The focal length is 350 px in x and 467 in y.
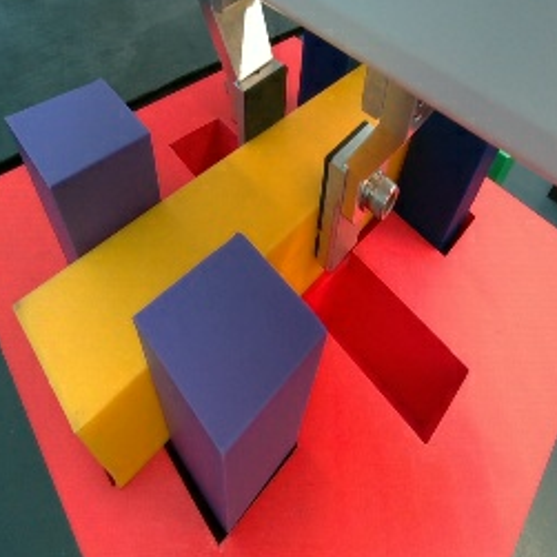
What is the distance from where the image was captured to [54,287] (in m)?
0.10

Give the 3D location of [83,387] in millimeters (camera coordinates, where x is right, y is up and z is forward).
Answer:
(-48, -20, 83)

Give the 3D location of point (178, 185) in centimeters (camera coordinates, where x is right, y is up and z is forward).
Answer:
(-5.1, 3.5, 17.5)

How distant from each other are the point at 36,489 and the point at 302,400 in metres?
0.14

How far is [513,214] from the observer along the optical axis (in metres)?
0.19

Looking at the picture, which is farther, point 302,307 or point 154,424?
point 154,424

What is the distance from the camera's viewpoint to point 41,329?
91mm

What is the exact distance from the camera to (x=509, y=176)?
0.30 m

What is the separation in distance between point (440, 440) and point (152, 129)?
7.18 inches

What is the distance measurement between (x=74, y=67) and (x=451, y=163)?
0.898ft

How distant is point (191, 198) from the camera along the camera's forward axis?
4.71 inches

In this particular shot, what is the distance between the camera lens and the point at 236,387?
68mm

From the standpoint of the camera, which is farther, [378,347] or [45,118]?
[378,347]

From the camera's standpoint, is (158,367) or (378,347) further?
(378,347)

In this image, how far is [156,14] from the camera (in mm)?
296

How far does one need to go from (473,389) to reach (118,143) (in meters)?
0.14

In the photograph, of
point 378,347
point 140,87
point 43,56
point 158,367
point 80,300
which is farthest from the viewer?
point 140,87

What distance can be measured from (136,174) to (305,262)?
0.211 ft

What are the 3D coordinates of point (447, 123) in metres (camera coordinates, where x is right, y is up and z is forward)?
(0.070, 0.048, 0.144)

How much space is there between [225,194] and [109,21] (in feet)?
0.78

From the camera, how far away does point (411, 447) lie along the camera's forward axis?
122mm

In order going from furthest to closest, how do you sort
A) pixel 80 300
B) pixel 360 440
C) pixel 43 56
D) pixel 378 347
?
pixel 43 56
pixel 378 347
pixel 360 440
pixel 80 300

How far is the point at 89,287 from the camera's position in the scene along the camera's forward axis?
9.9cm
